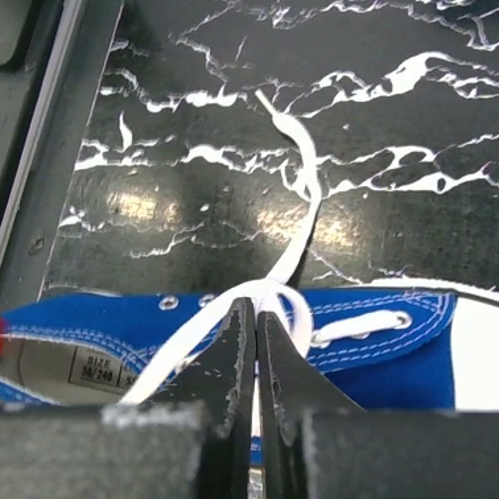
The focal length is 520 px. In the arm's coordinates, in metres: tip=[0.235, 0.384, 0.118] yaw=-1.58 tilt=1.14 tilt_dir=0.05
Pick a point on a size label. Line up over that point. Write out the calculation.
Size label: pixel (97, 371)
Where the gripper would land: (256, 322)
Offset right in the picture ≈ -0.089 m
Offset up in the picture ≈ -0.009 m
Picture right, in the arm's axes = (cos(yaw), sin(yaw)) = (cos(-1.58), sin(-1.58)) = (-0.009, -1.000)
Picture up, in the arm's axes = (-sin(yaw), cos(yaw)) = (1.000, -0.009)
Move = offset right * picture right + offset up * picture up = -0.089 * (-0.009, -1.000) + (-0.009) * (1.000, -0.009) = (-0.008, 0.089) m
New position = tip + move = (0.235, 0.384) + (-0.008, 0.089) = (0.227, 0.473) m
Distance to move = sqrt((-0.008)^2 + 0.089^2) = 0.089 m
Lined up to begin with (within 0.02 m)? 0.089 >= 0.02, so no
